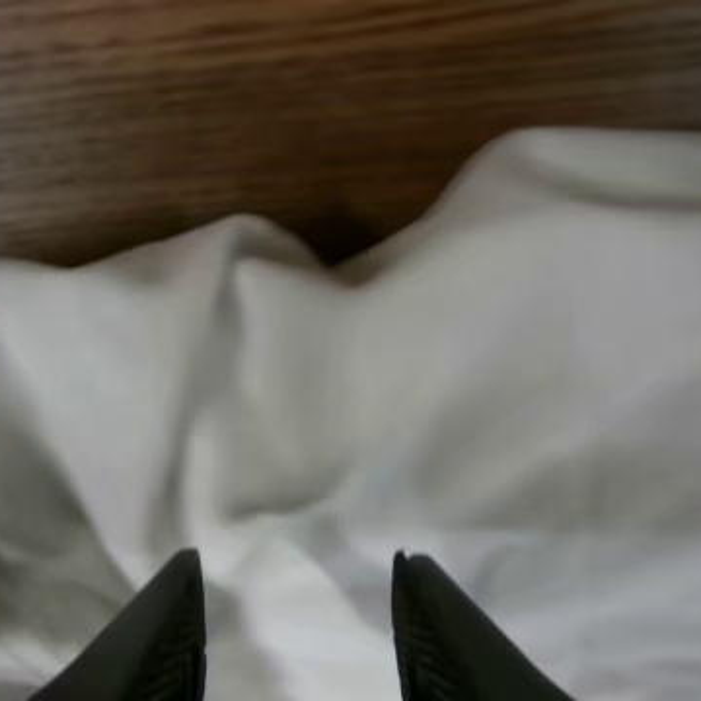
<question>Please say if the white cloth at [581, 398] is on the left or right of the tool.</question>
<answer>right</answer>
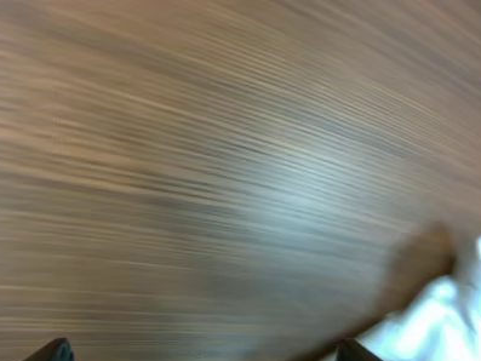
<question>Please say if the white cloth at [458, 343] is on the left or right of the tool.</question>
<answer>right</answer>
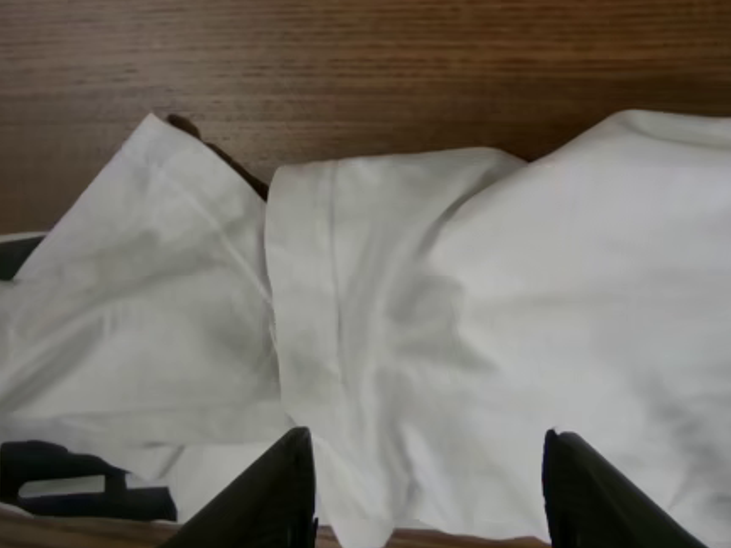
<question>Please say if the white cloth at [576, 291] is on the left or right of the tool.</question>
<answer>right</answer>
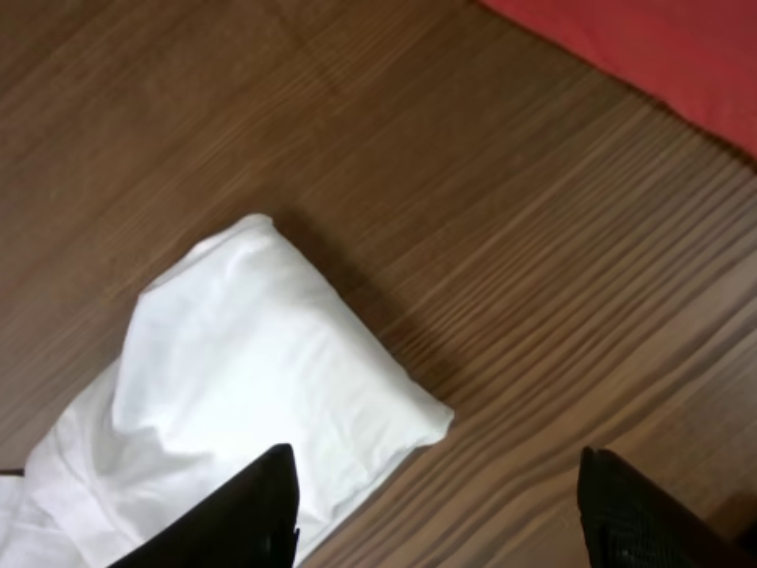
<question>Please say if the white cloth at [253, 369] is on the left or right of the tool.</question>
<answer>left</answer>
